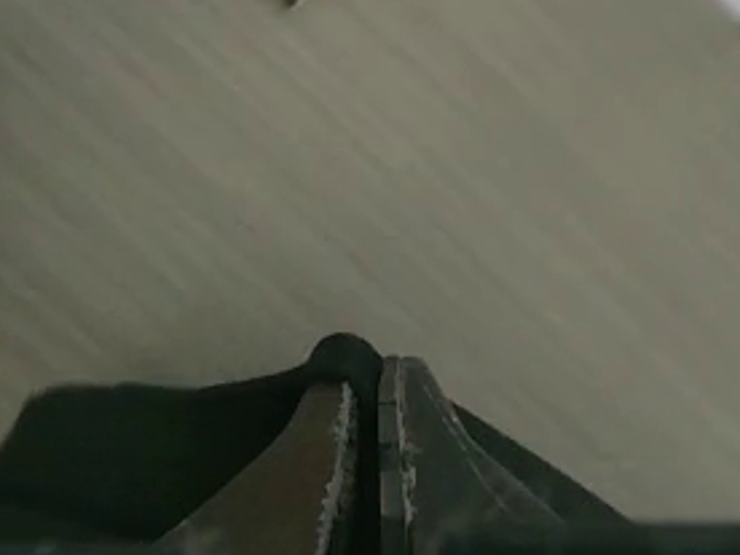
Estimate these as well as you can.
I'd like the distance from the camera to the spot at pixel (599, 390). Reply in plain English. The camera is 55.1 centimeters from the spot at pixel (599, 390).
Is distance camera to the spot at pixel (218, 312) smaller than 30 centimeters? No
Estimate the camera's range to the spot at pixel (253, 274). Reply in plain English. It's about 47.4 centimeters away.
